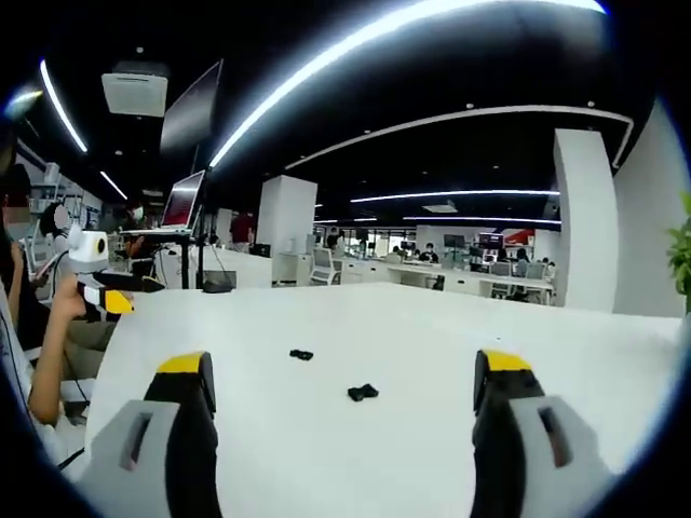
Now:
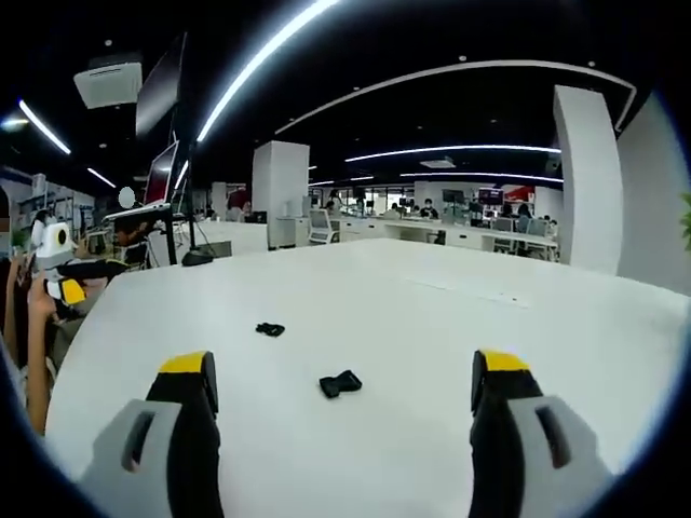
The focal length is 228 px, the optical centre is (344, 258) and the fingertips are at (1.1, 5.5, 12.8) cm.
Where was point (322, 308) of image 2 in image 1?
[339, 341]
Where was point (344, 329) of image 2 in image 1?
[360, 357]
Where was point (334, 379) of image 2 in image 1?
[359, 389]
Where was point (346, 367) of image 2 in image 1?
[366, 381]
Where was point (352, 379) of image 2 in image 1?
[370, 389]
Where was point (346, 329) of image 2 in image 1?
[360, 357]
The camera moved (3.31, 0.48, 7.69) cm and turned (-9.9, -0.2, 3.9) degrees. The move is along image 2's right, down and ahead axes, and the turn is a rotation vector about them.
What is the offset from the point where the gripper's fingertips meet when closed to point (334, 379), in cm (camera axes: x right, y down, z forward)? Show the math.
Match in image 1: (359, 389)
Lens distortion: too large to triangulate
Estimated depth ≈ 16.7 cm
Right of the camera ≈ -0.9 cm
Down from the camera ≈ 9.8 cm
From the fingertips = (right, down, depth) - fingertips = (-0.9, 9.8, 16.7) - (1.1, 5.5, 12.8) = (-2.0, 4.3, 3.9) cm
Between the fingers? no
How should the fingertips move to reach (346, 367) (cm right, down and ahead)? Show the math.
Match in image 1: (366, 381)
Lens distortion: too large to triangulate
Estimated depth ≈ 19.3 cm
Right of the camera ≈ 0.1 cm
Down from the camera ≈ 10.0 cm
From the fingertips = (right, down, depth) - fingertips = (0.1, 10.0, 19.3) - (1.1, 5.5, 12.8) = (-1.0, 4.5, 6.5) cm
Between the fingers? no
